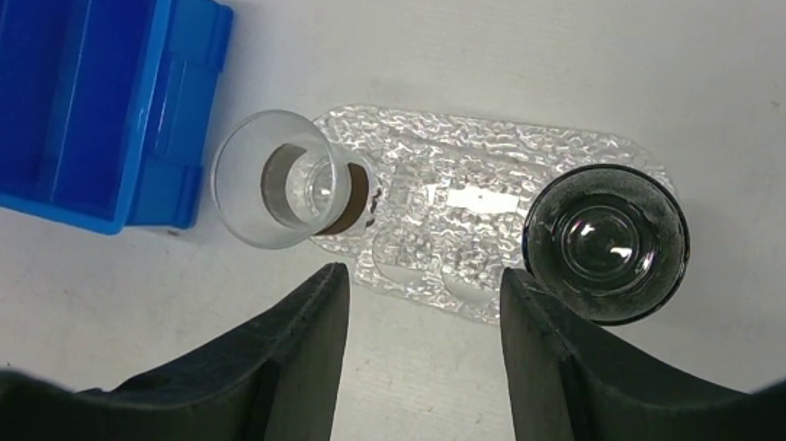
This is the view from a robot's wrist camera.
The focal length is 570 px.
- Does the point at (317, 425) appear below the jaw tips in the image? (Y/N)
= Y
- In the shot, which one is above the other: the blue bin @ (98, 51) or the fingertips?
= the blue bin @ (98, 51)
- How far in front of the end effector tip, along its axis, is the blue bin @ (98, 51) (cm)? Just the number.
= 30.7
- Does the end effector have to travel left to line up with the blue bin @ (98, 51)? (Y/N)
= Y
